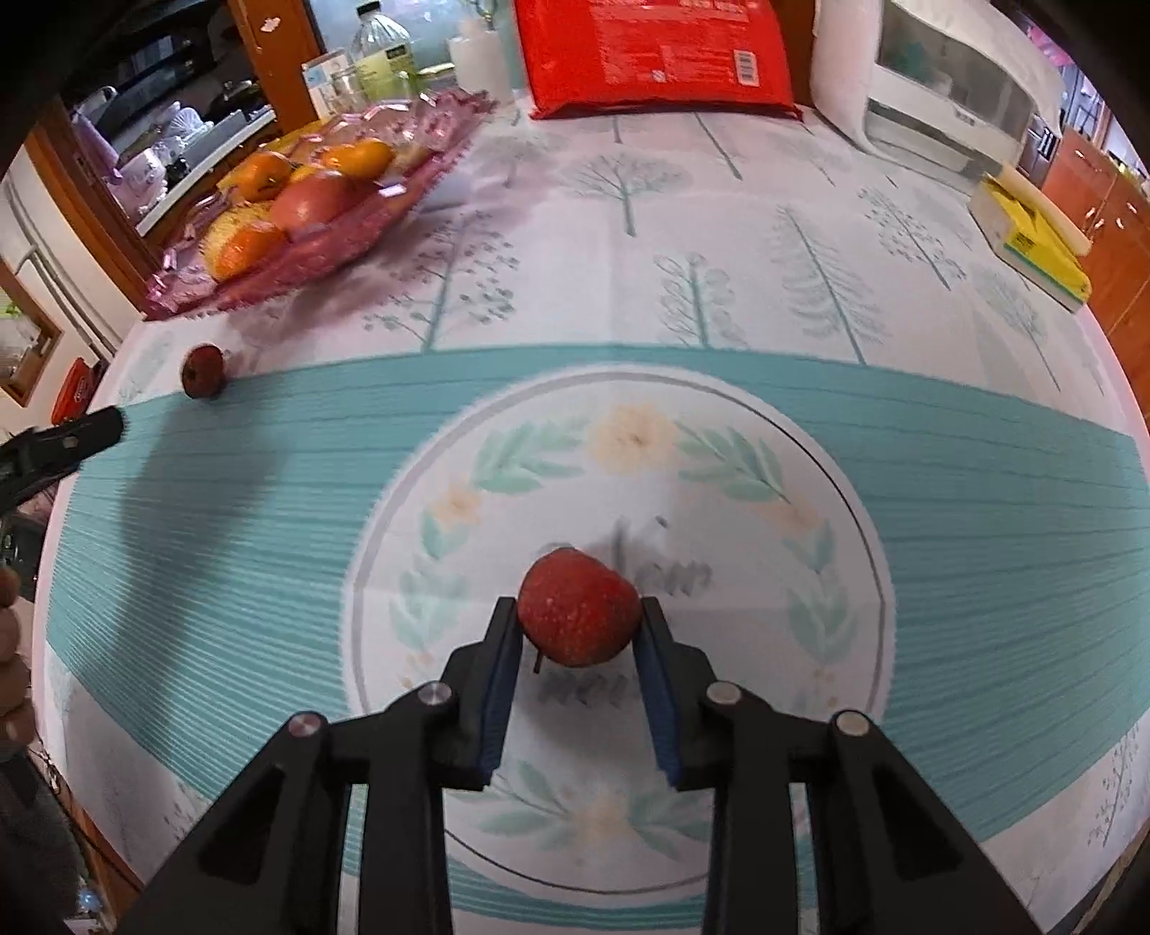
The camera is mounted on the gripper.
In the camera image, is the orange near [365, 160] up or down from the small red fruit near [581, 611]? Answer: up
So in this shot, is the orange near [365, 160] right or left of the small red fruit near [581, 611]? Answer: left
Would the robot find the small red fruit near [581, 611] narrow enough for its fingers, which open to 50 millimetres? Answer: Yes
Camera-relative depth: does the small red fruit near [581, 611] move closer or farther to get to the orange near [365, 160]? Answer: farther
